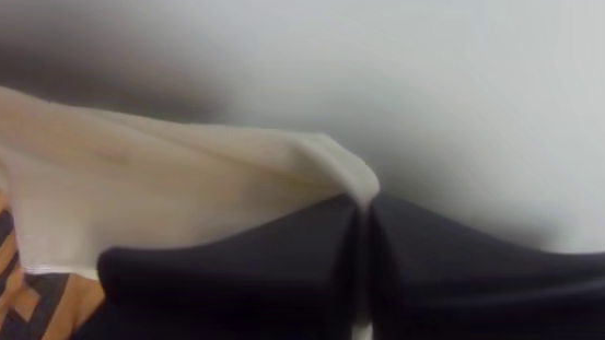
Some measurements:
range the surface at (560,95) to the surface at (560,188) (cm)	12.1
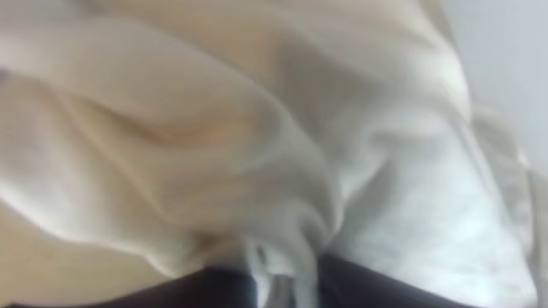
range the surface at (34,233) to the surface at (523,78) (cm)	48.9
